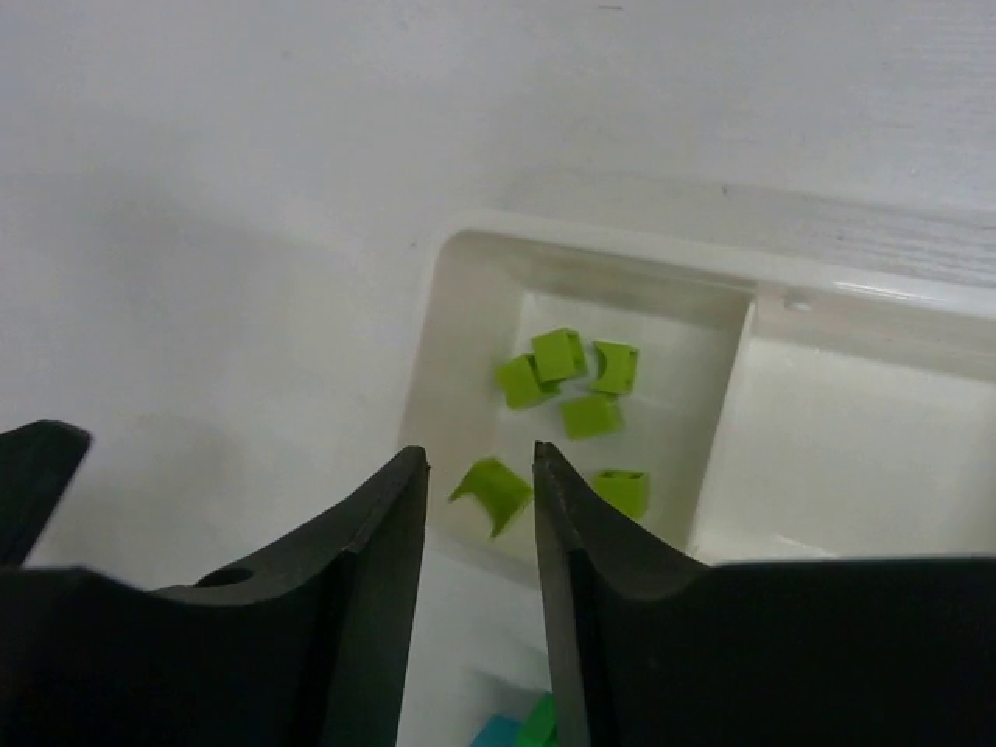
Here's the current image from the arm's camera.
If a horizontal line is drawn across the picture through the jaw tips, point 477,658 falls below it.
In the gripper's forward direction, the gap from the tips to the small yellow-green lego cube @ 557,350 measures 0.059 metres.
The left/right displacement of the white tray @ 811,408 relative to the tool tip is 0.103 metres right.
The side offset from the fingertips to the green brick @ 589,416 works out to 0.035 metres right.
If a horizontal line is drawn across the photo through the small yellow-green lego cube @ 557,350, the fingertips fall below it.
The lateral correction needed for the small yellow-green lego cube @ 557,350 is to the right.
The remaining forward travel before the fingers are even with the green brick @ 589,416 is 0.041 metres.
